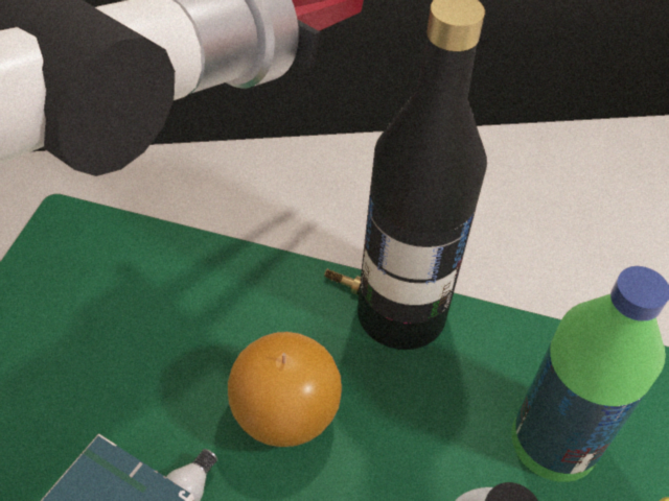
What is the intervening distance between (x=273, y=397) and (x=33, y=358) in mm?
218

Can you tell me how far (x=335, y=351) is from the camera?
66.1 centimetres

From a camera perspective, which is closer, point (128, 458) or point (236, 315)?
point (128, 458)

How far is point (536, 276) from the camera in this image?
2.357 ft

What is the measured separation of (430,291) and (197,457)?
20.8 centimetres

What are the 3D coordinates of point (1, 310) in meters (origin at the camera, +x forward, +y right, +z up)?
(0.673, -0.277, -0.050)

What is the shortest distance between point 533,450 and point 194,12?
37.9cm

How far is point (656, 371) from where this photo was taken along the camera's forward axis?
1.619ft

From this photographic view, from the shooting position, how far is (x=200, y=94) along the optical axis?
0.92 m

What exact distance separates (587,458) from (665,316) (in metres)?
0.19

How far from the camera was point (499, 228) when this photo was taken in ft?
2.47

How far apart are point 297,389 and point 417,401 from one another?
12.2 cm

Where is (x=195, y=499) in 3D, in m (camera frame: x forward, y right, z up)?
(0.561, -0.096, -0.173)

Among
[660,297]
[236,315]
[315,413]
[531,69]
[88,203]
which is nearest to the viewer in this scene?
[660,297]

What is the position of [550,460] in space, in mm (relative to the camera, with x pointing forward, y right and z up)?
(579, 154, -150)

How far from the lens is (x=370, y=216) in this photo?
57.6 cm

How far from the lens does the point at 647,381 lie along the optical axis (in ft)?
1.61

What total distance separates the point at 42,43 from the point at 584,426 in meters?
0.40

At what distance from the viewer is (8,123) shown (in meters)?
0.38

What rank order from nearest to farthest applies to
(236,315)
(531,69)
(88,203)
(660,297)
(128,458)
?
1. (128,458)
2. (660,297)
3. (236,315)
4. (88,203)
5. (531,69)

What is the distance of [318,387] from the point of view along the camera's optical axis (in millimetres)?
564

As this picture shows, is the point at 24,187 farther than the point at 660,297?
Yes
